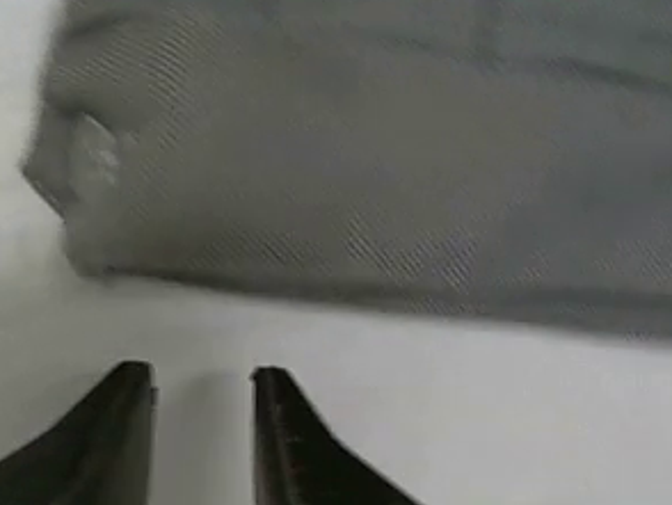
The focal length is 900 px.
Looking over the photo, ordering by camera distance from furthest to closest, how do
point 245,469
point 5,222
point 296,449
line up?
point 245,469 → point 5,222 → point 296,449

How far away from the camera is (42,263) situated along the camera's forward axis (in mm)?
161

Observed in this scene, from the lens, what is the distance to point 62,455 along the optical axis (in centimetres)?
9.7

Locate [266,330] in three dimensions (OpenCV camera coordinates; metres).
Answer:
(-0.014, 0.016, 0.178)

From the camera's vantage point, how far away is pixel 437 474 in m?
0.198

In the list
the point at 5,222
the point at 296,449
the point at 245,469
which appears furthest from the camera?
the point at 245,469

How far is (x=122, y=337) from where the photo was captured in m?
0.168

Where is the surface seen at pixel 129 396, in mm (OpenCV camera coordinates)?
(-30, 21, 129)

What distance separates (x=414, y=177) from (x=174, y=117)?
0.147 feet

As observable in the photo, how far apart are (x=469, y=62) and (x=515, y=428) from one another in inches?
3.27

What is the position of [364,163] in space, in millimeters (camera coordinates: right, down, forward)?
(5, -16, 162)

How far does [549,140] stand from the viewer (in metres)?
0.175

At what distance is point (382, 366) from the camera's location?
18.8 centimetres

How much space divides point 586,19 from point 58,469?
5.07 inches

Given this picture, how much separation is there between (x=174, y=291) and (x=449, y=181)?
5.5 centimetres

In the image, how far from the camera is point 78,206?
0.156m

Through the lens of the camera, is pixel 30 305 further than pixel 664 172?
No

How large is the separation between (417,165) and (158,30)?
0.052 meters

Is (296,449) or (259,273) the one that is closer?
(296,449)

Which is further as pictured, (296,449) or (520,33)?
(520,33)

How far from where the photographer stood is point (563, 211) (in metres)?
0.179

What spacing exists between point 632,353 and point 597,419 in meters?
0.017

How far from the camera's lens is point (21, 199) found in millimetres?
157
